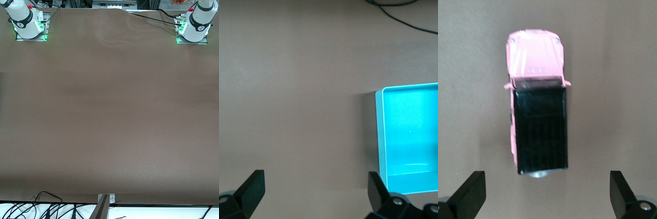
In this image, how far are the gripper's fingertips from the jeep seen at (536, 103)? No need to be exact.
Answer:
0.06 metres
